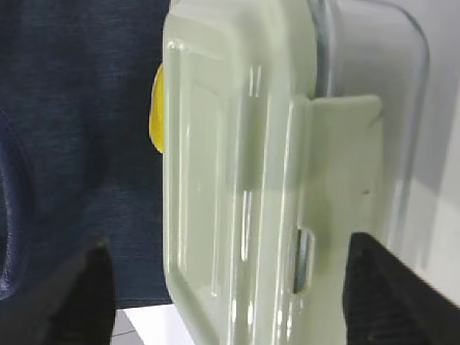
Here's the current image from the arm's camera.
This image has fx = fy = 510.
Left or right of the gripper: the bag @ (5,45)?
left
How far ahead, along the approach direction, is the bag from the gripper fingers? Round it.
approximately 21 centimetres
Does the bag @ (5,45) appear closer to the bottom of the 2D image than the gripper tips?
no
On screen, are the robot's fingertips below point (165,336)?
no
